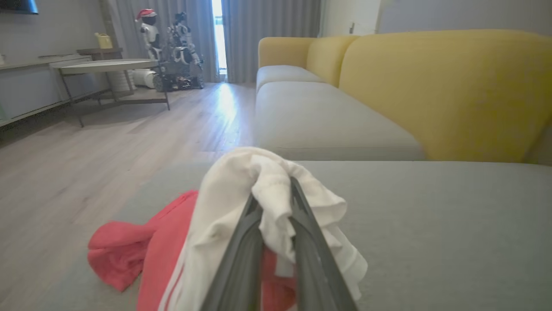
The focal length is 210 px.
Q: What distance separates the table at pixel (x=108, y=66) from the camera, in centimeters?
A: Approx. 158.6 cm
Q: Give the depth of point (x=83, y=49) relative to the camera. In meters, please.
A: Approx. 2.341 m
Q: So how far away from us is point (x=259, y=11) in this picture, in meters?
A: Approx. 3.159 m
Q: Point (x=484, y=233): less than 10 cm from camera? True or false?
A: False
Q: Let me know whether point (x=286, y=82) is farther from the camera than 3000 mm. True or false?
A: False
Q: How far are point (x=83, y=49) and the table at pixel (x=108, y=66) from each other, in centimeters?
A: Approx. 135.1 cm
